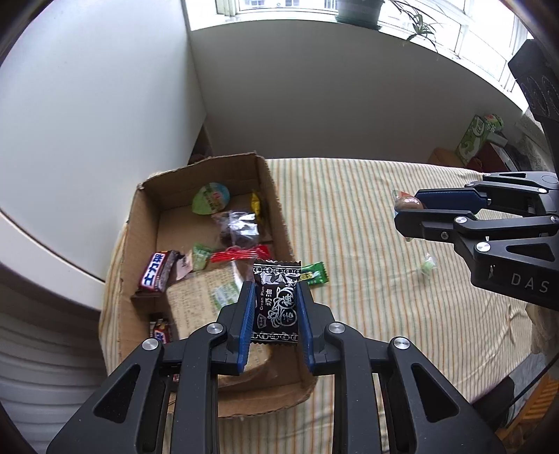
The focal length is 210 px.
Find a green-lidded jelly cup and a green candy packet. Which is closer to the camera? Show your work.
Green-lidded jelly cup: at (210, 198), depth ~ 25.5 cm
Green candy packet: at (314, 274), depth ~ 22.6 cm
Depths: 22.6 < 25.5
Closer to the camera: green candy packet
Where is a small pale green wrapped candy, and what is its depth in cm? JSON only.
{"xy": [428, 267], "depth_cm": 22.4}
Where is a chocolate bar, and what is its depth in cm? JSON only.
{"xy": [157, 272], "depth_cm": 19.3}
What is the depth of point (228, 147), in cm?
75.5
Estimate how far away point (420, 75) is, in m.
0.447
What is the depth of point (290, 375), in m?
0.174
